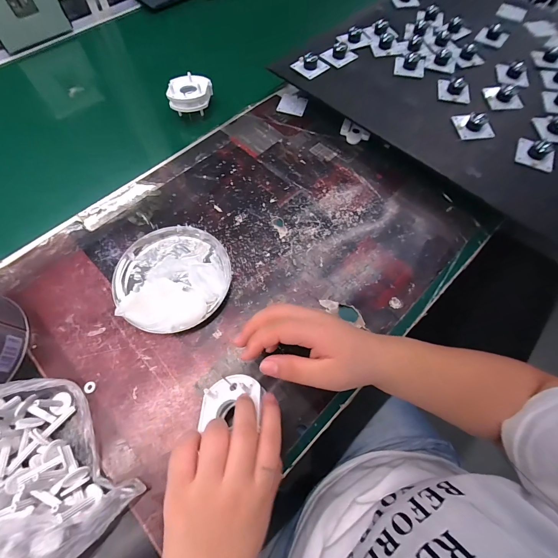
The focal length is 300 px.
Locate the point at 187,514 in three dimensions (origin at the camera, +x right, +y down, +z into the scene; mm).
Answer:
(-58, 150, 189)

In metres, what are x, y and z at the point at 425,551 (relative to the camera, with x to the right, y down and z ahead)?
(0.102, 0.188, 0.204)

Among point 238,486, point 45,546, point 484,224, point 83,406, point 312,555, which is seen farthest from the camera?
point 484,224

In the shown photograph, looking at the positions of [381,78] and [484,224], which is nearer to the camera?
[484,224]

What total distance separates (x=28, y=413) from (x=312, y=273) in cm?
31.5

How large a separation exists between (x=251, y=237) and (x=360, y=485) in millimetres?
322

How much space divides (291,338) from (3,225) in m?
1.038

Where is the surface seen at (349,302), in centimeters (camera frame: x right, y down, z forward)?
(7.9, 2.6, 33.1)

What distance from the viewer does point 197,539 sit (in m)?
0.186

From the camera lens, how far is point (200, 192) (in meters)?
0.397

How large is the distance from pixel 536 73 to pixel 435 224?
0.306m

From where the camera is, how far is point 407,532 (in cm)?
22.7

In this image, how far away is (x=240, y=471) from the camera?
0.201 metres

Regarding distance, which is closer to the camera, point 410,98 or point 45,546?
point 45,546

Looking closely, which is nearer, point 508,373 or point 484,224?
point 508,373

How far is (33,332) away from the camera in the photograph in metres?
0.317

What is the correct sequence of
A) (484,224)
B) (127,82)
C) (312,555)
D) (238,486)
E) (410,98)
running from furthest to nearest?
(127,82)
(410,98)
(484,224)
(312,555)
(238,486)

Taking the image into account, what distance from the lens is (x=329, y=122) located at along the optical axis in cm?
45.1

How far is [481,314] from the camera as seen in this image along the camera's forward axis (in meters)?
0.535

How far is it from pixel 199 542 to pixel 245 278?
0.231 metres

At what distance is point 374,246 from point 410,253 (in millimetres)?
43

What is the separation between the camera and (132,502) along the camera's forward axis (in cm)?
25.5

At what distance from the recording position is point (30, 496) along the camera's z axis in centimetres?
24.6
